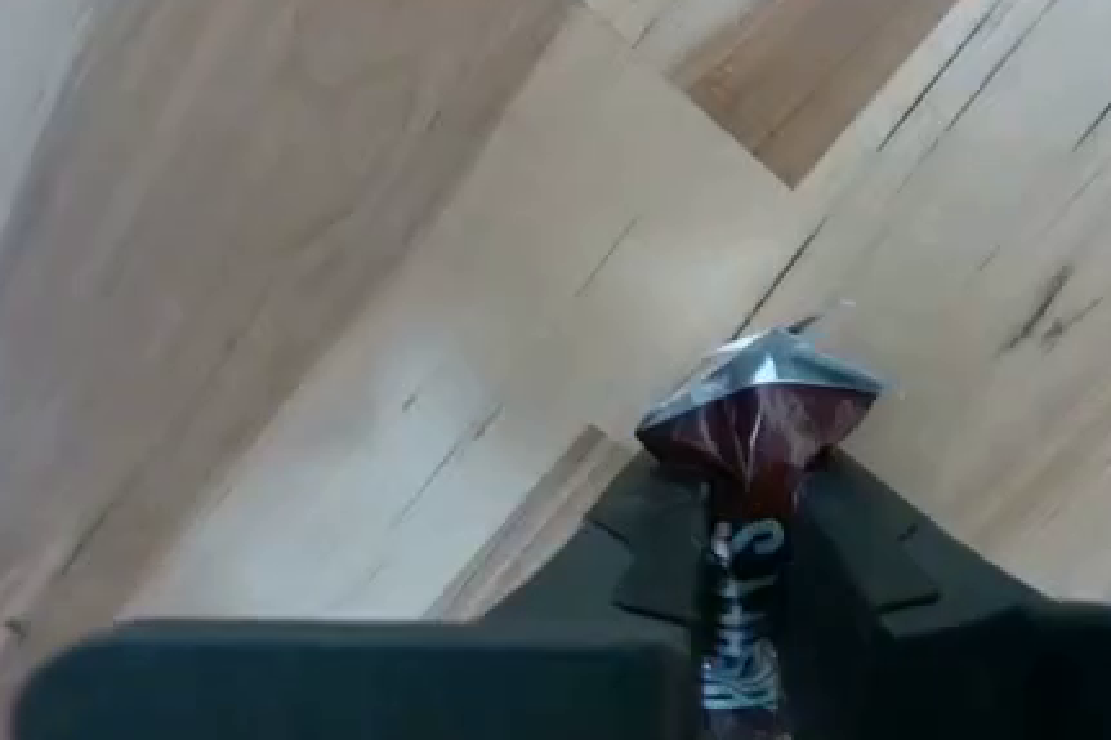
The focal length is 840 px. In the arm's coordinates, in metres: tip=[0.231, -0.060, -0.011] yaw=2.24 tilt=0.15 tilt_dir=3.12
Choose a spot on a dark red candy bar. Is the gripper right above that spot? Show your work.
Dark red candy bar: pixel (756, 424)
Spot straight below the gripper: (725, 444)
Offset right in the image: about 0.000 m
Offset up in the image: about 0.010 m
Image right, in the arm's axes = (cos(yaw), sin(yaw)) = (cos(2.24), sin(2.24)) = (-0.620, 0.784)
Image up, in the arm's axes = (-sin(yaw), cos(yaw)) = (-0.784, -0.620)
Move = offset right * image right + offset up * image up = 0.000 * (-0.620, 0.784) + 0.010 * (-0.784, -0.620) = (-0.008, -0.006) m
New position = tip + move = (0.231, -0.060) + (-0.008, -0.006) = (0.223, -0.066) m
Length of the move = sqrt((-0.008)^2 + (-0.006)^2) = 0.010 m
Lined up (within 0.02 m)? 0.010 < 0.02, so yes
